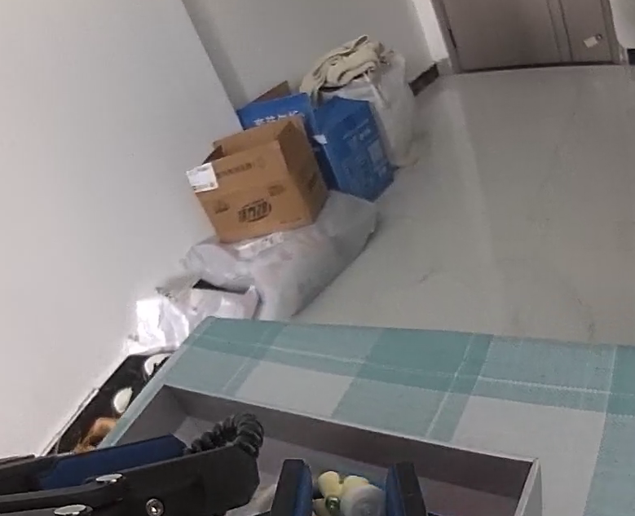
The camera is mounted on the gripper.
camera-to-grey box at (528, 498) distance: 119 millimeters
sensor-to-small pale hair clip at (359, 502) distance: 106 millimeters
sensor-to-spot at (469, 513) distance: 157 millimeters
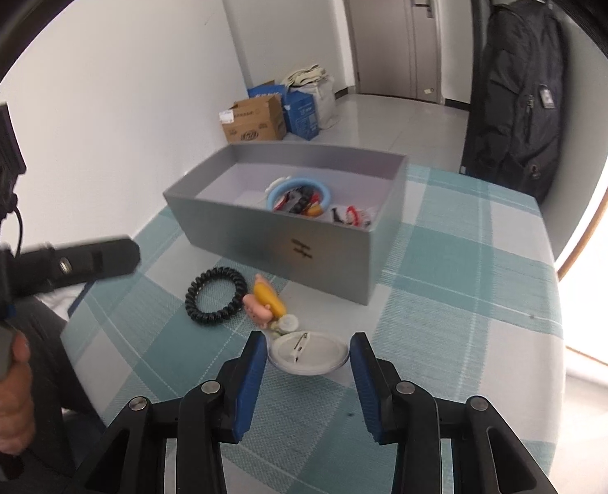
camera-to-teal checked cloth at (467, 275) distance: 157 millimeters
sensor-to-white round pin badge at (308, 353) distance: 115 millimeters
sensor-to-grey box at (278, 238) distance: 152 millimeters
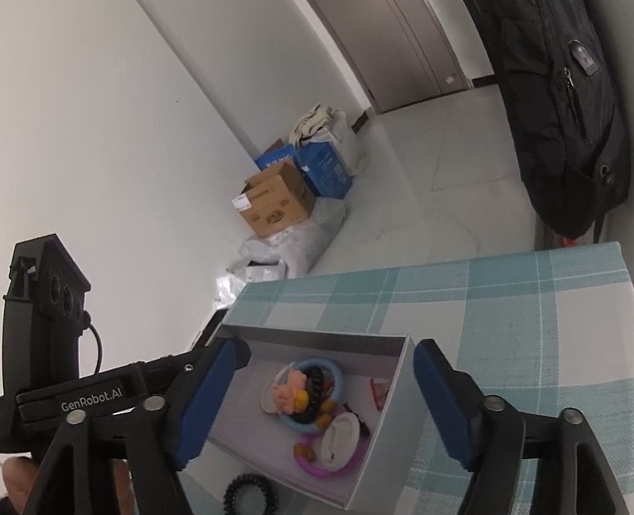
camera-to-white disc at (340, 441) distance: 162 millimeters
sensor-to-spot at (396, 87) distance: 2076 millimeters
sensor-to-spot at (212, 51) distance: 1185 millimeters
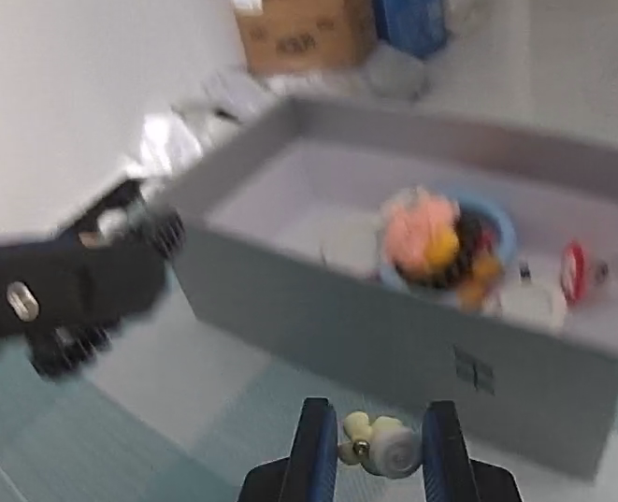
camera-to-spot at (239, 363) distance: 229 millimeters
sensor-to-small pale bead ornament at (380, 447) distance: 112 millimeters
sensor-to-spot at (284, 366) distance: 222 millimeters
